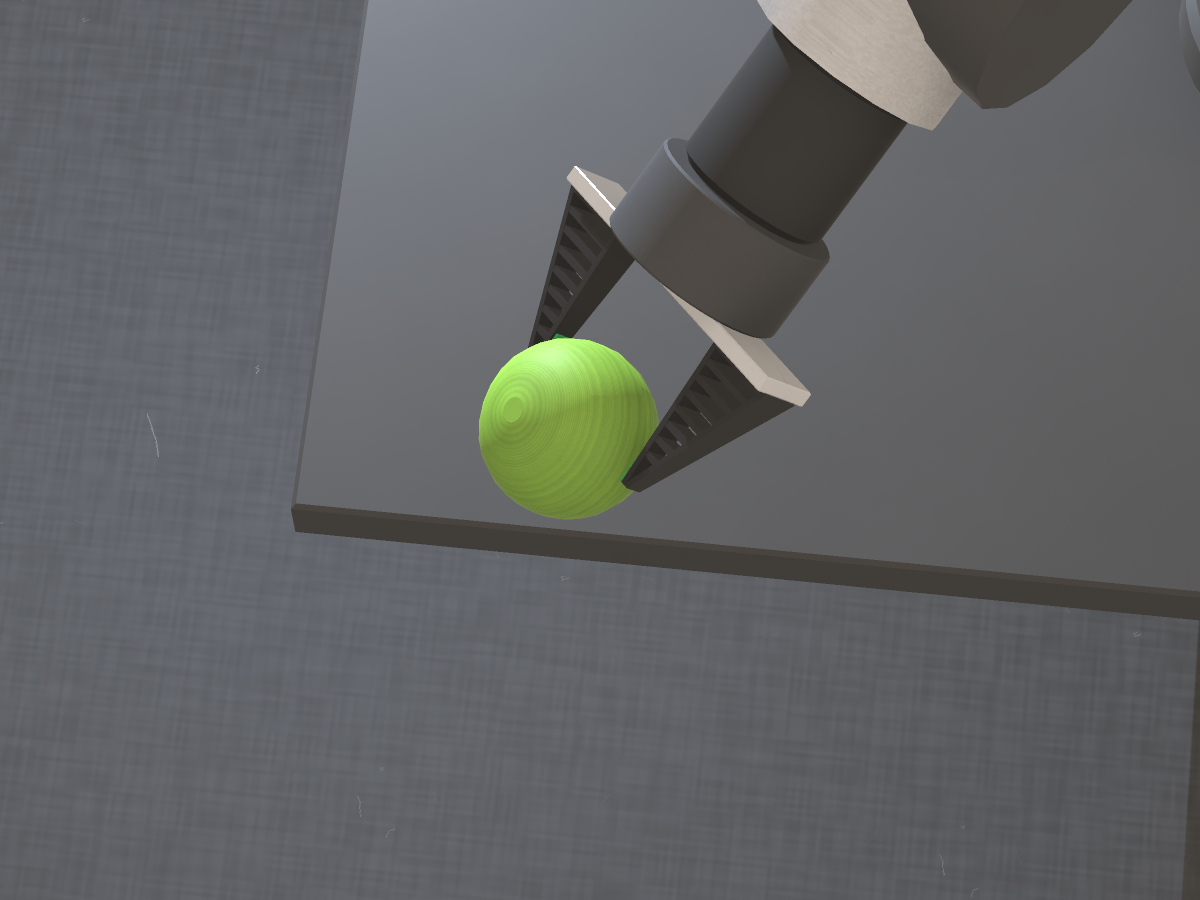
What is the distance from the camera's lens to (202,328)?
2.931 metres

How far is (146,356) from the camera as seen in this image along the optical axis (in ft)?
9.594

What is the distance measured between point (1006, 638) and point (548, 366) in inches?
52.16

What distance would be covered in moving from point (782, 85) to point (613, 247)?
101 mm

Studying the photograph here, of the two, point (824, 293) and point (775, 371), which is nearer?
point (775, 371)

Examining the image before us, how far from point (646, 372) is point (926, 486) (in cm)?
12.6

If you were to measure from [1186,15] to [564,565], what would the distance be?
1.026 meters

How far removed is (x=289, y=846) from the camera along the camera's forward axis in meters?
2.797

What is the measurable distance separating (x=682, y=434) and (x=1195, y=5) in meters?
0.464

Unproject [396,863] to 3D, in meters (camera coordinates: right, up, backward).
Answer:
(-0.126, -0.256, -2.792)

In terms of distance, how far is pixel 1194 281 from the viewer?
6.217 ft

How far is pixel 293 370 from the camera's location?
2.919 m

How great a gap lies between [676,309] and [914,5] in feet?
1.373

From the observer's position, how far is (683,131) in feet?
6.314

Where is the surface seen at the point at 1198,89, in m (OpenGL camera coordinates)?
(0.255, 0.154, -1.924)

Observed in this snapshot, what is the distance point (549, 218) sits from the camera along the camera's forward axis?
1.910 metres

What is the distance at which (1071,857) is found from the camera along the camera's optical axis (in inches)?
109.78

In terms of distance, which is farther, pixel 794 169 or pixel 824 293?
pixel 824 293

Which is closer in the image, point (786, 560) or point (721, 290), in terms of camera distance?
point (721, 290)

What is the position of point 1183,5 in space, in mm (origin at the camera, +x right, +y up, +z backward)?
(249, 189, -1921)

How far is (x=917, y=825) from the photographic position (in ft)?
9.178
